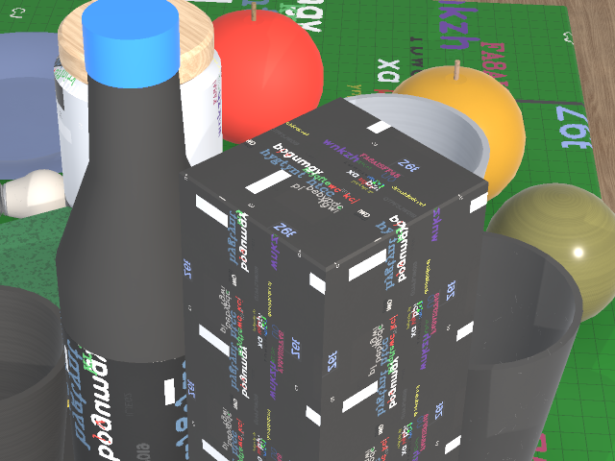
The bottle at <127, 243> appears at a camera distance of 19.6 in.
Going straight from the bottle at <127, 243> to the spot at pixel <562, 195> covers 10.2 in.
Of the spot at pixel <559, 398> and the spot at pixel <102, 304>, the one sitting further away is the spot at pixel <559, 398>.
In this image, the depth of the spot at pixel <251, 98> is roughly 31.3 in.
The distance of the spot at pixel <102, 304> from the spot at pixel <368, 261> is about 4.4 in.
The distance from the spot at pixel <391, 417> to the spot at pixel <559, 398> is 8.3 in.
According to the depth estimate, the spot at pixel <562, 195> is 27.1 in from the camera.
